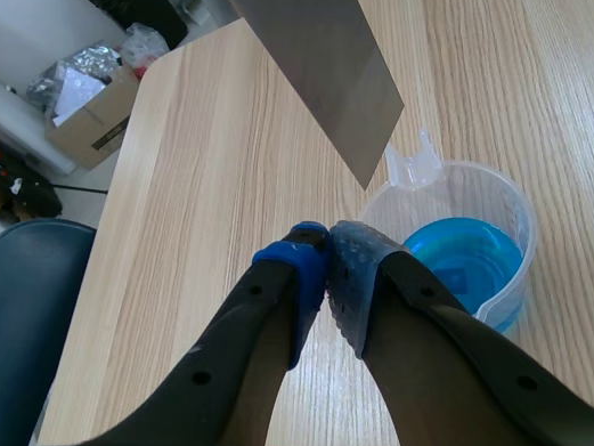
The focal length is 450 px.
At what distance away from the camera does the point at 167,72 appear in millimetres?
648

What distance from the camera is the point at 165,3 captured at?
2.15 metres

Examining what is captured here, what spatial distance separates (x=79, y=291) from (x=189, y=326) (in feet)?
0.66

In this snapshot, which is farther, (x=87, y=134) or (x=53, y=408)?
(x=87, y=134)

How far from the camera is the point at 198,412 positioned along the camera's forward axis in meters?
0.06

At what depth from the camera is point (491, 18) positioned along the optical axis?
1.348ft

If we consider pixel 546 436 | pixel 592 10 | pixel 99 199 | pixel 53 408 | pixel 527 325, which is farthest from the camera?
pixel 99 199

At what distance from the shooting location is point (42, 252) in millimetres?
507

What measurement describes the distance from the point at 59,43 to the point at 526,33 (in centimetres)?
235.0

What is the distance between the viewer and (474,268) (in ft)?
0.95

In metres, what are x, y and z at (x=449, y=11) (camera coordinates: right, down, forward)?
(0.145, -0.201, 0.440)

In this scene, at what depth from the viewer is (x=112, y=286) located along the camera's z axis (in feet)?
1.55

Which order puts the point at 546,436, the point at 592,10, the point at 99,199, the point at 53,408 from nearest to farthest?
the point at 546,436, the point at 592,10, the point at 53,408, the point at 99,199

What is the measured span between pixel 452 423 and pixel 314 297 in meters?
0.05

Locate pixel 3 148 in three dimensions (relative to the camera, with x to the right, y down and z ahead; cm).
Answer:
(-135.6, -34.3, 204.2)

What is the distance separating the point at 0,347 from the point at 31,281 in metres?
0.08

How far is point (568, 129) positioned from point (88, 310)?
0.47m

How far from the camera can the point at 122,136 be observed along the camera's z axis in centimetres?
210.3

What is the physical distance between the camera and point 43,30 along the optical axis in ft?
6.94

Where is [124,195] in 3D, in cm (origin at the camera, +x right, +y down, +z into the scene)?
(-21.2, -3.3, 54.7)

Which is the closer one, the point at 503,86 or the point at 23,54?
the point at 503,86

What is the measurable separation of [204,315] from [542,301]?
0.26 m

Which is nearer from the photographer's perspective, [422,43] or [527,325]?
[527,325]
